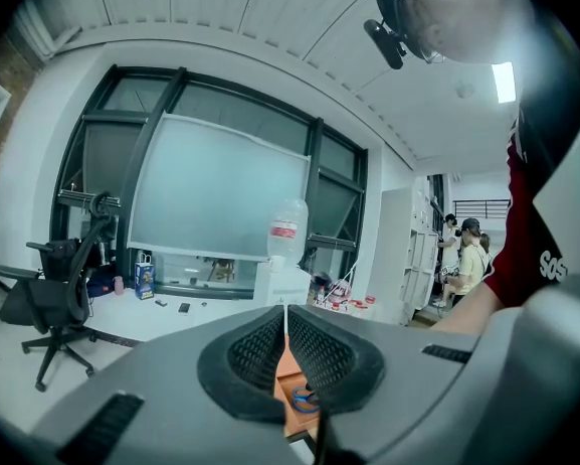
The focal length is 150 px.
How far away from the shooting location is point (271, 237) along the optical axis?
1.001 m

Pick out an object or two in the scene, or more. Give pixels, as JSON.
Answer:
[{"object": "water bottle", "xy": [286, 229]}]

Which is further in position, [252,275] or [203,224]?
[252,275]

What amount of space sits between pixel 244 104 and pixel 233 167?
81.7cm

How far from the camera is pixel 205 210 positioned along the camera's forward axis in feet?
4.020

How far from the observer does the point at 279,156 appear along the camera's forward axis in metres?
1.523

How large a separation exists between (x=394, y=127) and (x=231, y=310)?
303.1cm

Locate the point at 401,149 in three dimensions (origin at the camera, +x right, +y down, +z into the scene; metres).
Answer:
(1.837, -1.357, 2.020)

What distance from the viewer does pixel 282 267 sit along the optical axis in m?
0.913

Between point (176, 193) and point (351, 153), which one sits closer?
point (176, 193)

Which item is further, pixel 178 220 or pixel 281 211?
pixel 178 220

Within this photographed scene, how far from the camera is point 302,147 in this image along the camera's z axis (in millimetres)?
1734

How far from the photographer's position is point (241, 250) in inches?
55.46

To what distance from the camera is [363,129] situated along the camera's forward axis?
65.16 inches

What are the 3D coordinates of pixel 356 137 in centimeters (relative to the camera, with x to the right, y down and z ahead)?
(93.5, -132.4, 184.8)

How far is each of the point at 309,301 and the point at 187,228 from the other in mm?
1352

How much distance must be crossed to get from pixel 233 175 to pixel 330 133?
4.683 feet

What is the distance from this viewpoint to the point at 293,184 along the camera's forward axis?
1.622 m
